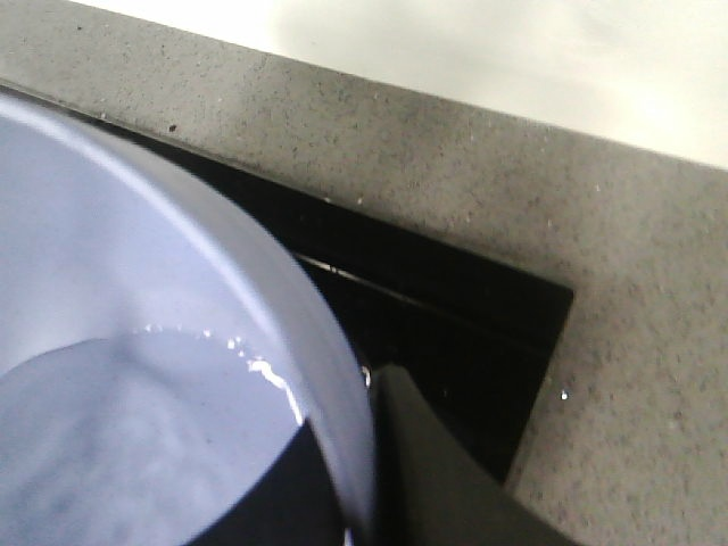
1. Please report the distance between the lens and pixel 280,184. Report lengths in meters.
0.421
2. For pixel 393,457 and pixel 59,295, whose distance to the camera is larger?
pixel 59,295
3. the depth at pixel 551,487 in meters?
0.314
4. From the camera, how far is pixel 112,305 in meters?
0.144
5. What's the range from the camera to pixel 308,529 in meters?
0.064
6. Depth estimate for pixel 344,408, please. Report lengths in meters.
0.095
